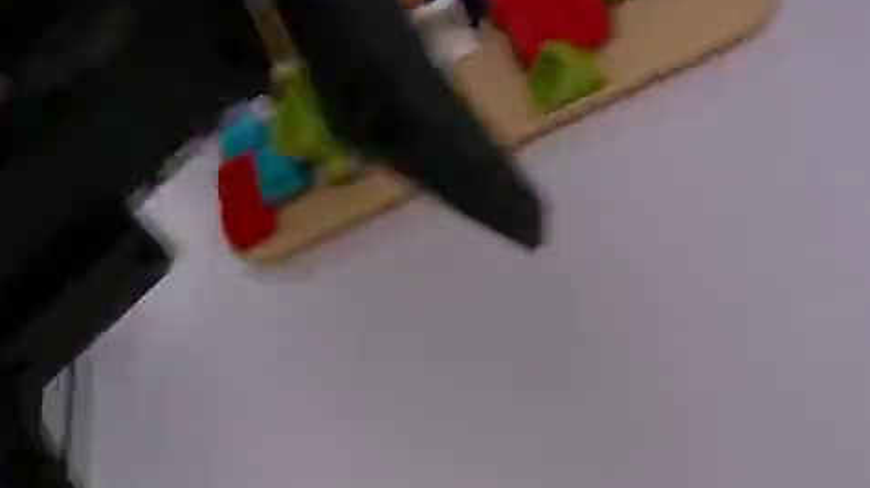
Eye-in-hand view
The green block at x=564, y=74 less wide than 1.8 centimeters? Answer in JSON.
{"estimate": false}
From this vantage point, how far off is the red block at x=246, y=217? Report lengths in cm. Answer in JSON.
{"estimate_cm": 49.4}
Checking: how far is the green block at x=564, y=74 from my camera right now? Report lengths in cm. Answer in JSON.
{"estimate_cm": 42.0}
